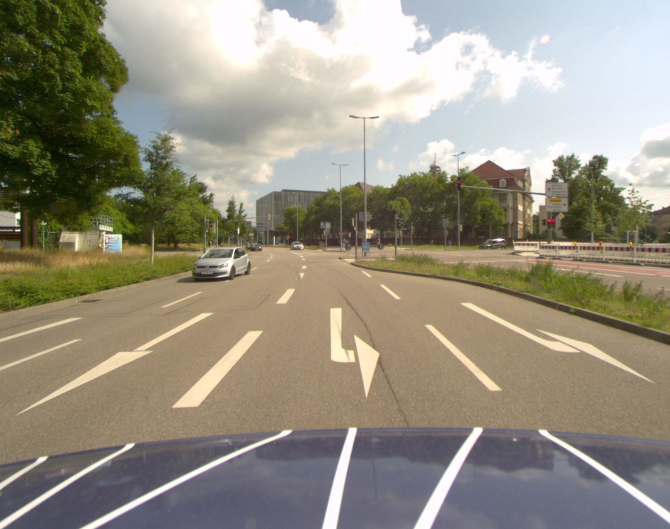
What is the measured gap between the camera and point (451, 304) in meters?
9.34

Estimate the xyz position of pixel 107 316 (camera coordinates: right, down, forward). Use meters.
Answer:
(-5.56, 1.25, 9.53)

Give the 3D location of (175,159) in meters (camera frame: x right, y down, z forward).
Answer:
(-7.53, -5.02, 17.77)

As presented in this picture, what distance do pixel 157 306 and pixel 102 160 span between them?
12.4m

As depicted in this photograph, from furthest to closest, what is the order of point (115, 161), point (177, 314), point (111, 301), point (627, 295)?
point (115, 161), point (111, 301), point (177, 314), point (627, 295)

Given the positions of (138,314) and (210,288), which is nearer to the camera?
(138,314)

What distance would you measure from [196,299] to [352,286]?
5159 mm

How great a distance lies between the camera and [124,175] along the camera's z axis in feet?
57.9

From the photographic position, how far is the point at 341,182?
52450mm

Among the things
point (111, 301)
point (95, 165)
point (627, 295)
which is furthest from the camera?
point (95, 165)

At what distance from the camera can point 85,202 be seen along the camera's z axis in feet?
66.3

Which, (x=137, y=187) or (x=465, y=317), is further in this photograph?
(x=137, y=187)

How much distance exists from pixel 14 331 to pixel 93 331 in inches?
71.1

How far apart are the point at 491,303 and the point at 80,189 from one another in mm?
20813

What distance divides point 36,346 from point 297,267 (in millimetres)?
16927

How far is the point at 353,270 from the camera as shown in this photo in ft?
65.7

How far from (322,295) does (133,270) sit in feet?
27.9

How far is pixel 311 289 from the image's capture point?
13117 millimetres

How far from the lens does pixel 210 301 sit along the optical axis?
11278 millimetres

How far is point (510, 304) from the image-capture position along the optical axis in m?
8.94

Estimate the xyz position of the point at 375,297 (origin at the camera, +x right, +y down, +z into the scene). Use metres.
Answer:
(1.21, 0.94, 10.77)

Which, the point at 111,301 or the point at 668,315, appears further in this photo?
the point at 111,301

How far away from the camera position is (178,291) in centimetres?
1380
